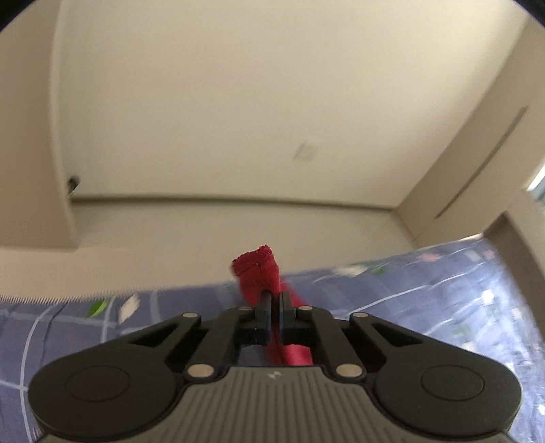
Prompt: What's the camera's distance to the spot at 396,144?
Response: 46in

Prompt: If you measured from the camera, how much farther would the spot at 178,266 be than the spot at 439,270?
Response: 15in

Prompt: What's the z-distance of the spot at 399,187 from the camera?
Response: 60in

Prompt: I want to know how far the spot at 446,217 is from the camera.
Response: 53in

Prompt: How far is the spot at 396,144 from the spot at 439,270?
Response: 38in

